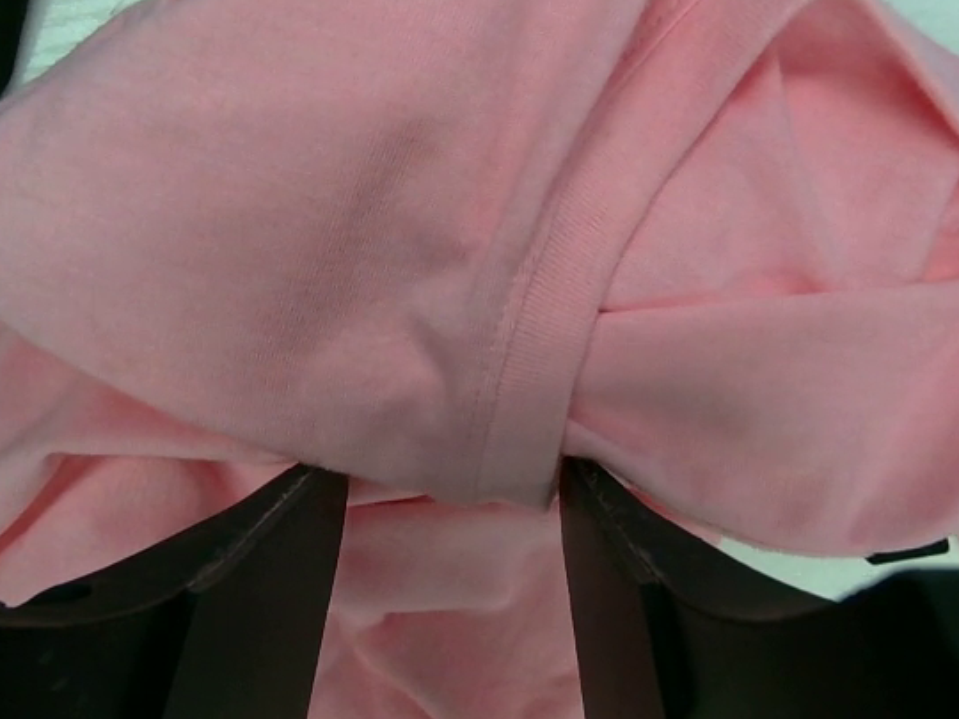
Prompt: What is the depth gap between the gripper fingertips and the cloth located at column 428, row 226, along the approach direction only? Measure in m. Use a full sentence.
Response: The remaining forward travel before the fingers are even with the cloth located at column 428, row 226 is 0.009 m.

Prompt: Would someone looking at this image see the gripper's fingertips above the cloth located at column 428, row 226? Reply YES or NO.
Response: NO.

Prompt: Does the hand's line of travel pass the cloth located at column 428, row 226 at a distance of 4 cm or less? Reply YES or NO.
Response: NO

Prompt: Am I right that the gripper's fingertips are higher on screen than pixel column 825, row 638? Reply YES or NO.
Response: YES.

